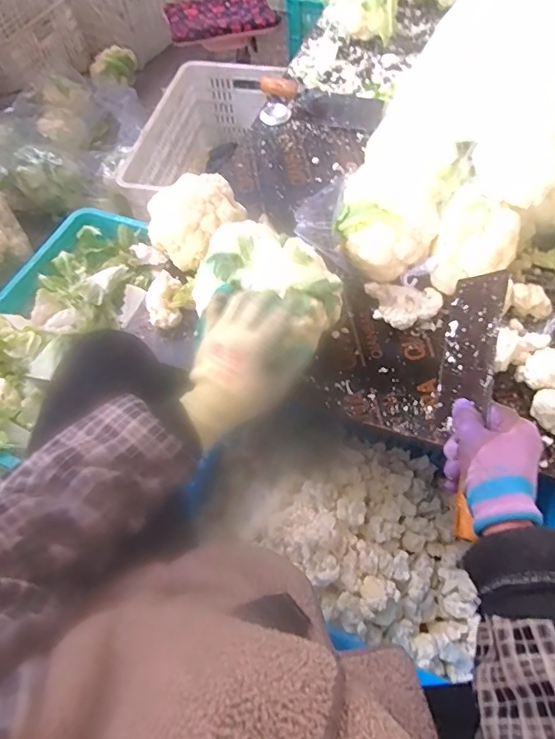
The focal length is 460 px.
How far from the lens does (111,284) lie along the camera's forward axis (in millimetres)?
873

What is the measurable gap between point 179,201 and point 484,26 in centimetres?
45.3

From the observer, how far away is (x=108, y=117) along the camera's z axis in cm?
159.8

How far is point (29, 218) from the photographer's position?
1378 mm

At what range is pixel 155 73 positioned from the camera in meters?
1.661

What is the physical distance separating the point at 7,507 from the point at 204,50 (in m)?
1.542

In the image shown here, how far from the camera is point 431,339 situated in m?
0.663

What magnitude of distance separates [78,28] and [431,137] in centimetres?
158.7

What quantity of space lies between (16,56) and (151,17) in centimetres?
53.7

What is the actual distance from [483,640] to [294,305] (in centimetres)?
34.9

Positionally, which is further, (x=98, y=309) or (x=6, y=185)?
(x=6, y=185)

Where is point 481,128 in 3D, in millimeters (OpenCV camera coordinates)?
(262, -310, 596)

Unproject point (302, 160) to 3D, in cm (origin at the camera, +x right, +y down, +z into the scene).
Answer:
(4.9, -40.3, 89.2)

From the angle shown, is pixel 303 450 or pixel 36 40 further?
pixel 36 40

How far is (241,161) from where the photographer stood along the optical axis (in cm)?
89.8

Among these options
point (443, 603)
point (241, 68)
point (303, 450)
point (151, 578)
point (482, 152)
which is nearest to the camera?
point (151, 578)

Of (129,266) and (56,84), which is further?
(56,84)

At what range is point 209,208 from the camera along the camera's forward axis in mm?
690

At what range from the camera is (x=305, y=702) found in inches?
9.18

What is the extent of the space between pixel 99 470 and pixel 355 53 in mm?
1145

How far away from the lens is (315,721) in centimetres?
23.0

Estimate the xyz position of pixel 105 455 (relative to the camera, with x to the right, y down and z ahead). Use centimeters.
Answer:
(-14.8, 7.4, 39.8)

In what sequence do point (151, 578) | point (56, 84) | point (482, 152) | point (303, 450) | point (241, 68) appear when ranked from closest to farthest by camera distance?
point (151, 578) → point (482, 152) → point (303, 450) → point (241, 68) → point (56, 84)
